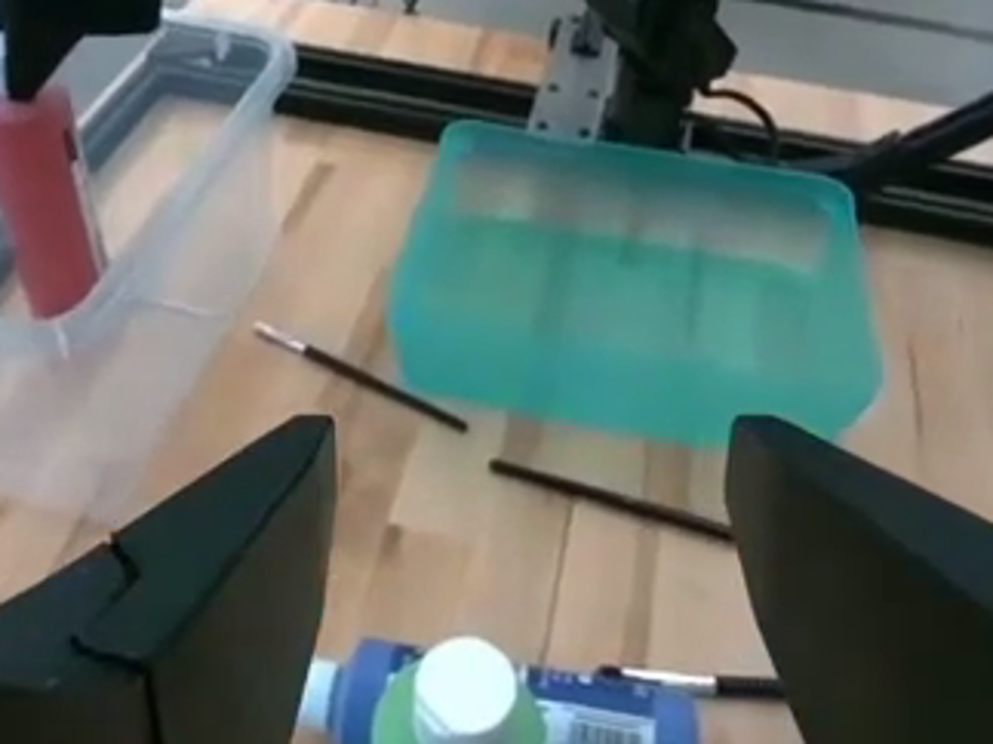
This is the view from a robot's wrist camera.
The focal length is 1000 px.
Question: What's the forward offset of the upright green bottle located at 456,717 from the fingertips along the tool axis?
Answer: The upright green bottle located at 456,717 is 10.4 cm ahead.

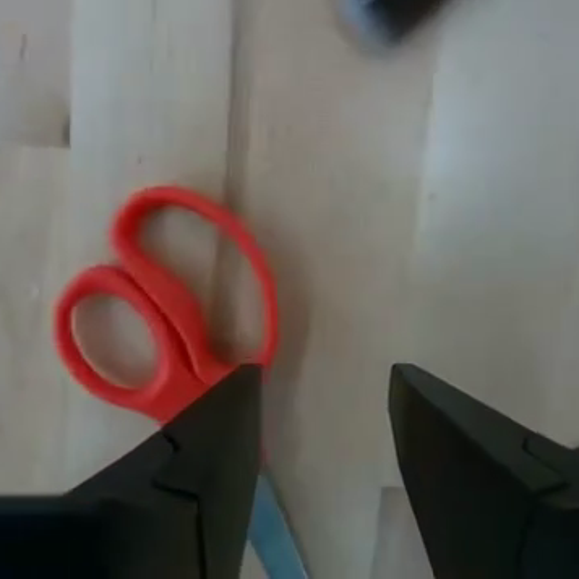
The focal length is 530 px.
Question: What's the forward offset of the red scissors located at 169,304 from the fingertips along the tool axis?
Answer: The red scissors located at 169,304 is 2.5 cm ahead.

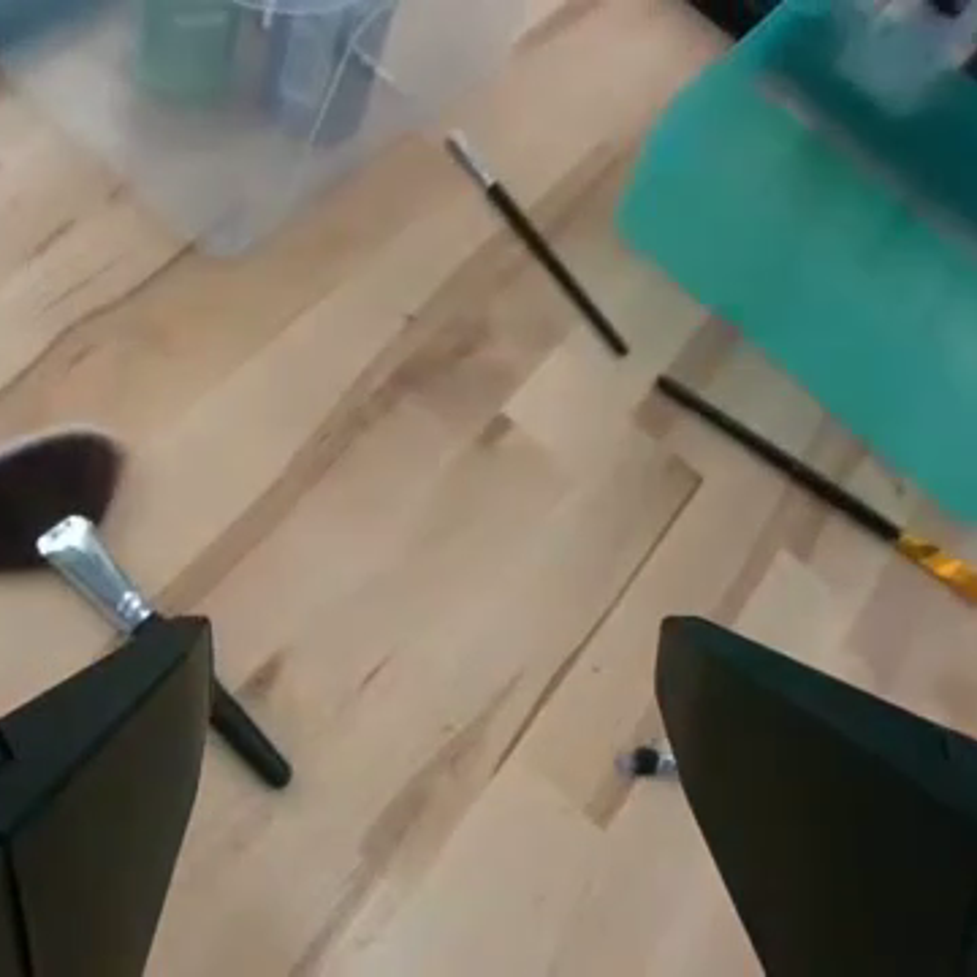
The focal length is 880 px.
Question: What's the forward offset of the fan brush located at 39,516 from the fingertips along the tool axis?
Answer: The fan brush located at 39,516 is 18.7 cm ahead.

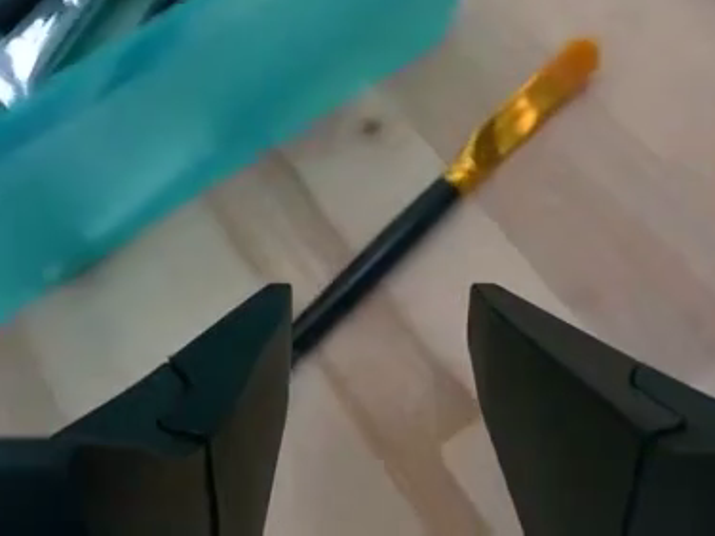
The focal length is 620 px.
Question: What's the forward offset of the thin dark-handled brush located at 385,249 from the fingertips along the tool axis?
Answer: The thin dark-handled brush located at 385,249 is 4.1 cm ahead.

